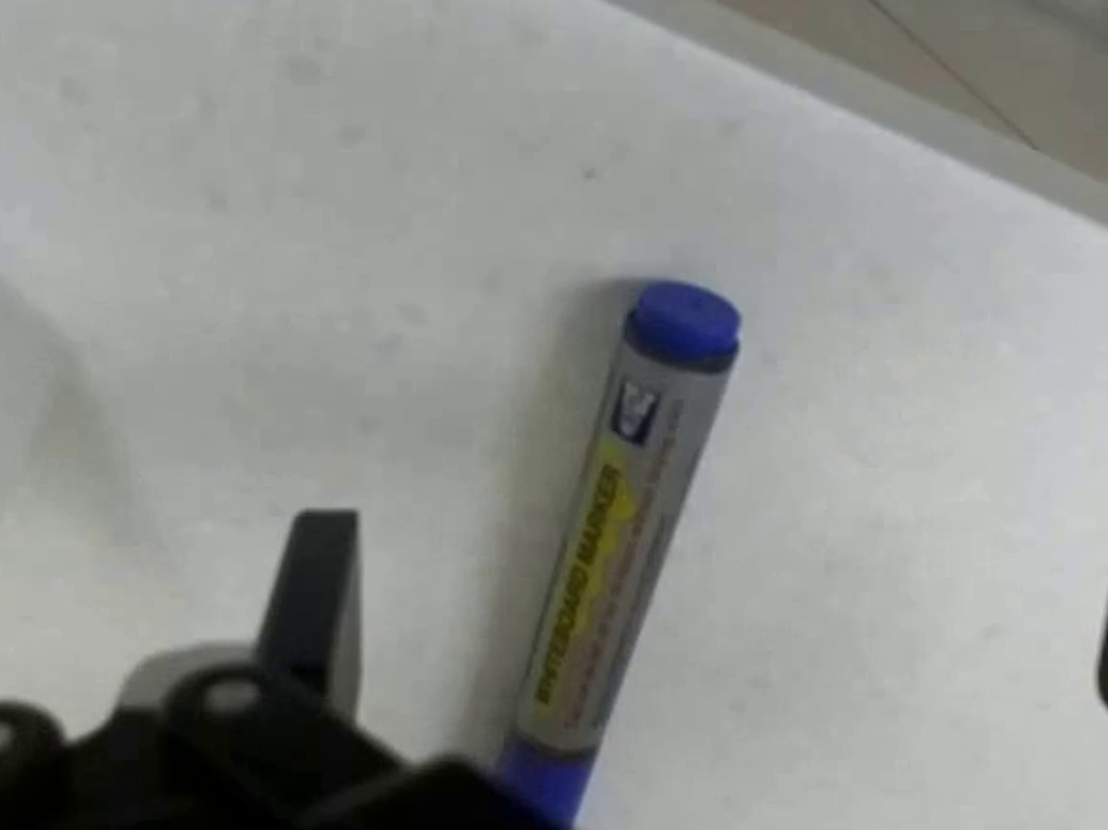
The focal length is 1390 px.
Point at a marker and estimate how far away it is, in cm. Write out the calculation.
Location: (679, 346)
Edges: (566, 534), (660, 566)
Span in pixels = √((660 − 566)² + (566 − 534)²) = 99 px
Actual span ≈ 1.7 cm
Distance from the camera = focal length × actual span / span in pixels = 1390 × 1.7 / 99 = 23.9 cm
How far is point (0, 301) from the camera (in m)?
0.232
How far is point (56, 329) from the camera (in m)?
0.235
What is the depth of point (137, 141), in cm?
21.9
